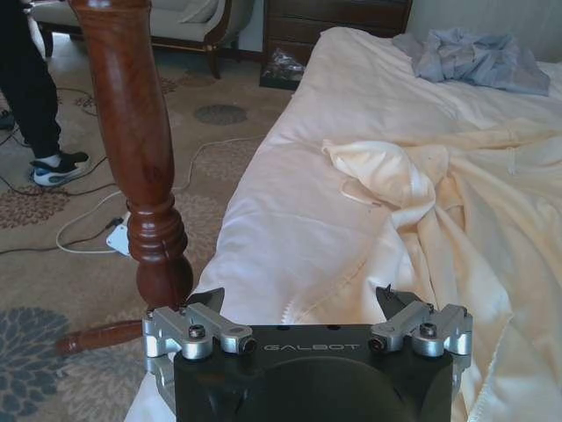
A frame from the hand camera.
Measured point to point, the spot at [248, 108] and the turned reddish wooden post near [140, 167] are two hundred two centimetres apart.
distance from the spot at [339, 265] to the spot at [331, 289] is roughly three centimetres
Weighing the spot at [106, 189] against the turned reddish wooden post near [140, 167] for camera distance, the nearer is the turned reddish wooden post near [140, 167].
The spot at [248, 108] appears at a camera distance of two hundred forty-one centimetres.
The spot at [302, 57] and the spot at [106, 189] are two hundred twelve centimetres apart.
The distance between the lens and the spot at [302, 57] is two hundred ninety-six centimetres.
